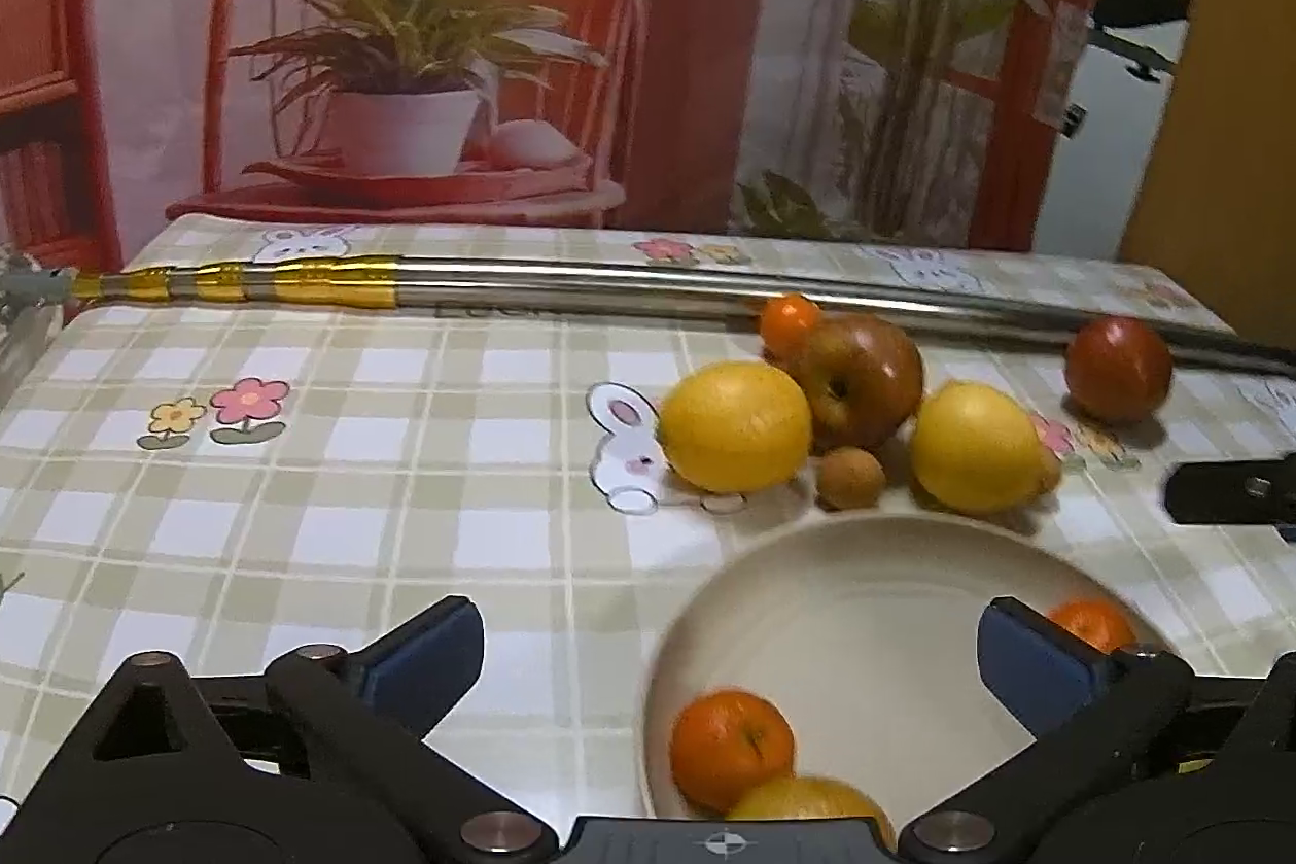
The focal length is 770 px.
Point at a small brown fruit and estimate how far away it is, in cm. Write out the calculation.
Position in the image: (846, 477)
Endpoints: (816, 478), (885, 478)
Span in pixels = 885 - 816 = 69 px
True span ~ 2.9 cm
Depth = focal length * true span / span in pixels = 770 * 2.9 / 69 = 32.4 cm
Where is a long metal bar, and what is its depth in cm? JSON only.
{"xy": [326, 282], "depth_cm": 39.5}
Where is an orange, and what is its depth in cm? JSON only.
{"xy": [732, 737], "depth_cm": 19.1}
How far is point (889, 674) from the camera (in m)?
0.249
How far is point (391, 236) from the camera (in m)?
0.499
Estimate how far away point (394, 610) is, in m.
0.246
